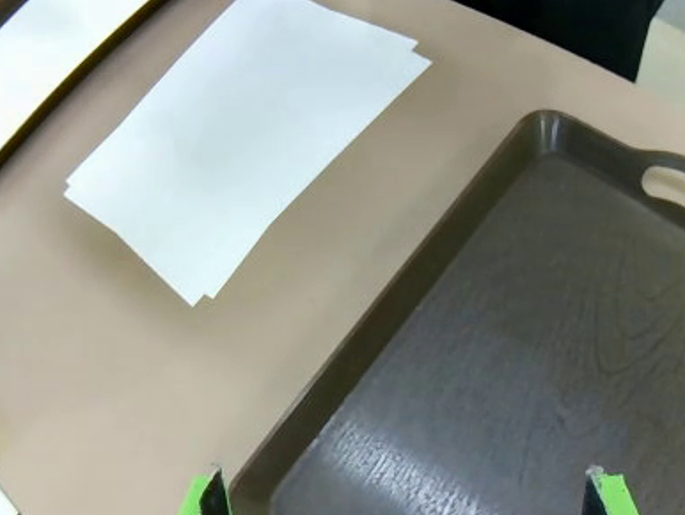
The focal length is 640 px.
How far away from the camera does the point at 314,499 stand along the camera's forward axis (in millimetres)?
407

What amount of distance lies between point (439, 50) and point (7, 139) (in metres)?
0.44

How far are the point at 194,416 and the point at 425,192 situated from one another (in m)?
0.24

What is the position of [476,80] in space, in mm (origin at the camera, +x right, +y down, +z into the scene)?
(114, -155, 534)

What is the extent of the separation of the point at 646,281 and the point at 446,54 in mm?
270

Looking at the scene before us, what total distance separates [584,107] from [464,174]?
12.3 centimetres

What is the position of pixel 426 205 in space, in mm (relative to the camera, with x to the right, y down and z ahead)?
(65, -41, 490)

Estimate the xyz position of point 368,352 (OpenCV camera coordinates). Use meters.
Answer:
(0.017, 0.065, 0.435)

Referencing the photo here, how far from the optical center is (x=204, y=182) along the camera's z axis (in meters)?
0.55

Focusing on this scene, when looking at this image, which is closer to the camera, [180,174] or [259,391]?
[259,391]

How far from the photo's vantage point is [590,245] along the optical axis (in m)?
0.44

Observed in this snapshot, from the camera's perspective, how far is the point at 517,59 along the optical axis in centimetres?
53.6

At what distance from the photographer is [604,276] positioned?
1.414 feet

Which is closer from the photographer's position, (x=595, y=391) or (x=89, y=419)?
(x=595, y=391)

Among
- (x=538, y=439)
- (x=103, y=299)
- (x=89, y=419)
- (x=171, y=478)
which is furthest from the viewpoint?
(x=103, y=299)

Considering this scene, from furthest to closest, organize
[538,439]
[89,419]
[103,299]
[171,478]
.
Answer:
[103,299] → [89,419] → [171,478] → [538,439]

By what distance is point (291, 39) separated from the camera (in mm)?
600

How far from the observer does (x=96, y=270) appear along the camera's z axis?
0.53 metres

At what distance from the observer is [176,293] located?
503 millimetres

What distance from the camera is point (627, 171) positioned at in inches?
17.76

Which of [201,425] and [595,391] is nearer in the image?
[595,391]

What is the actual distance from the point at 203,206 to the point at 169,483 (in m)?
0.23

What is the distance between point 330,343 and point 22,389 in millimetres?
277
